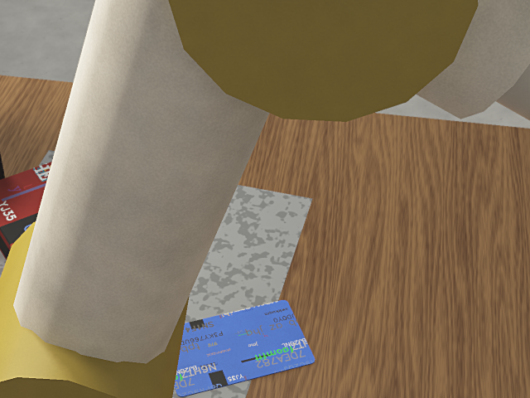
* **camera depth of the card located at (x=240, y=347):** 62.9cm
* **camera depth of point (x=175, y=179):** 33.9cm
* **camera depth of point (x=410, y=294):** 66.6cm
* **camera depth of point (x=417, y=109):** 239.3cm
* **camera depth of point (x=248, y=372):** 61.5cm
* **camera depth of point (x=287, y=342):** 63.3cm
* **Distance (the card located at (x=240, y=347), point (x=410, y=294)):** 11.8cm
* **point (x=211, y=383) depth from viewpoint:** 60.8cm
